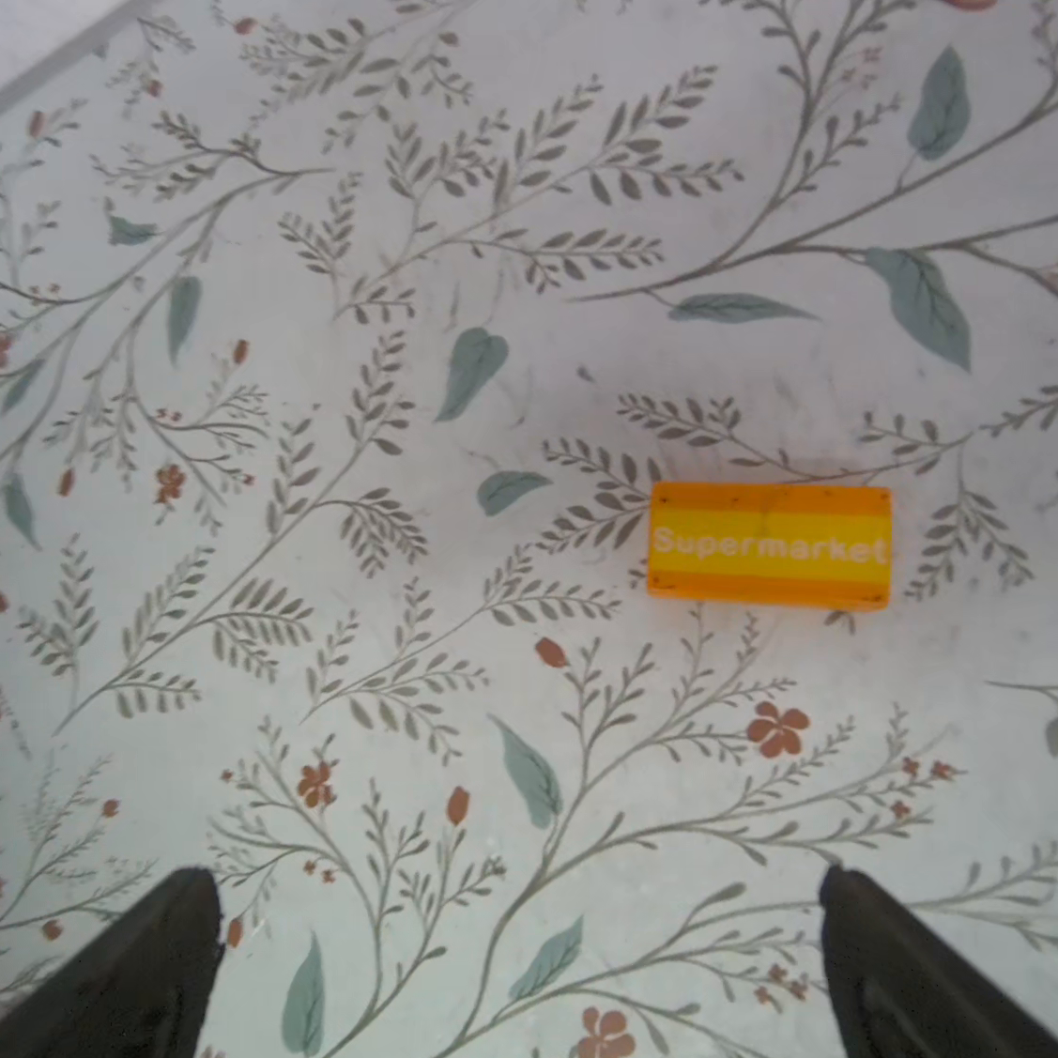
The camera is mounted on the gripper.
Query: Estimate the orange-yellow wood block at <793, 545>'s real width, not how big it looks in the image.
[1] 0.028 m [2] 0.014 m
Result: [1] 0.028 m
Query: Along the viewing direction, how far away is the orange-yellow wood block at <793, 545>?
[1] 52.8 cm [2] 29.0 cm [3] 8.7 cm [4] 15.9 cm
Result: [4] 15.9 cm
